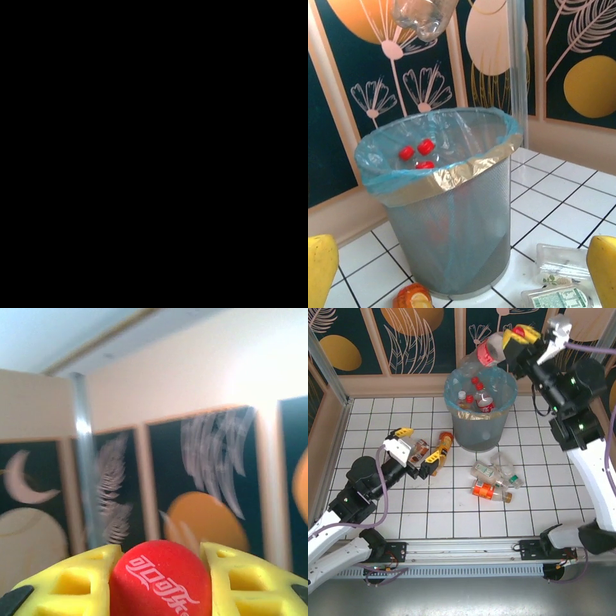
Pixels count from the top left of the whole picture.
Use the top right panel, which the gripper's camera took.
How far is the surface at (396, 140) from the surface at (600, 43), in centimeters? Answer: Around 59.9 centimeters, point to point.
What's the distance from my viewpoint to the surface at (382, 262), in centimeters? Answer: The depth is 55.0 centimeters.
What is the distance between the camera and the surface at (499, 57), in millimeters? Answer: The camera is 847 millimeters from the surface at (499, 57).
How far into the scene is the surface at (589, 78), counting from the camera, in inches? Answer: Its depth is about 29.1 inches.
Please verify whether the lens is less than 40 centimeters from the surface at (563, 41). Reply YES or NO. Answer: NO
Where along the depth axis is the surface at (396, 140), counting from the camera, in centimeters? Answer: About 49.5 centimeters.
